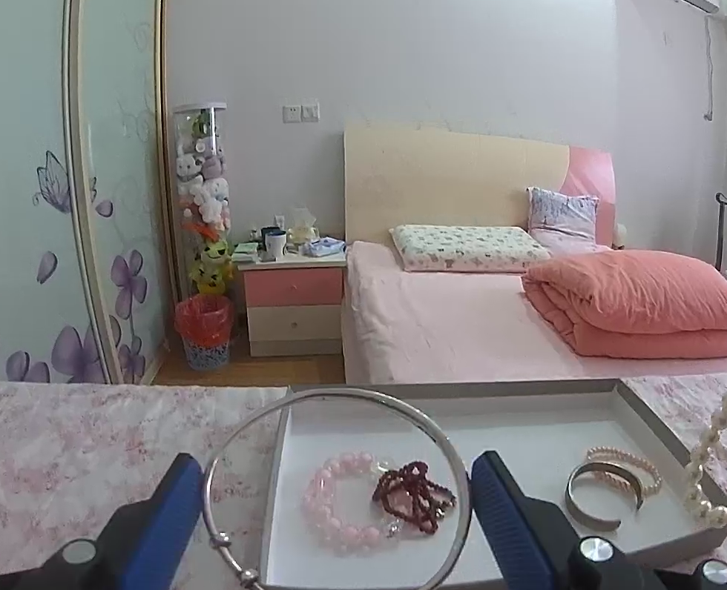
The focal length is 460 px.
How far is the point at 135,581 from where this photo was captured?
0.208 feet

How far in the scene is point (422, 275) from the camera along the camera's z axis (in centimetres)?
179.0

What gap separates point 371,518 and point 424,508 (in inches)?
1.44

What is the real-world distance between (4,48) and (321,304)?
160.2 centimetres

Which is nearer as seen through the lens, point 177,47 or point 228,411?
point 228,411

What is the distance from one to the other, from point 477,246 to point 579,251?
0.529m

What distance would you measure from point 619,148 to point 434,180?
117.3 centimetres

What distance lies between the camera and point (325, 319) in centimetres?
202.9

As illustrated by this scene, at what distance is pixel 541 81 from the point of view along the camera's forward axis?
6.911 feet

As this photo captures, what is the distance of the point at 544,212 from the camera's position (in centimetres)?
212.4

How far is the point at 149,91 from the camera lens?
1806mm

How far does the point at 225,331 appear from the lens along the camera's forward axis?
1926 millimetres

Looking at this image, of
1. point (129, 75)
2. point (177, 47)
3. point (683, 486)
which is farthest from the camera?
point (177, 47)

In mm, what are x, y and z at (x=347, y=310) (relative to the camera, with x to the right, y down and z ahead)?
(-63, 60, 1810)

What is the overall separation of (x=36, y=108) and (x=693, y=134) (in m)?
3.331

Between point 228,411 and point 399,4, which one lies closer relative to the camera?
point 228,411

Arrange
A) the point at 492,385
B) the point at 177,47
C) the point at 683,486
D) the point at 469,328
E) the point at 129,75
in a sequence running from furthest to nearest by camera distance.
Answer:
the point at 177,47 → the point at 129,75 → the point at 469,328 → the point at 492,385 → the point at 683,486

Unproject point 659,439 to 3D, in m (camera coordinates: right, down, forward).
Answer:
(0.263, 0.117, 0.324)

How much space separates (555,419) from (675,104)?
2854mm

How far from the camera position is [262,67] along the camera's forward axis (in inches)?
78.11

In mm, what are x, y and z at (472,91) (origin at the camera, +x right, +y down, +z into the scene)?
(553, -1040, 2106)

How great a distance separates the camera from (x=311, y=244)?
6.818 feet
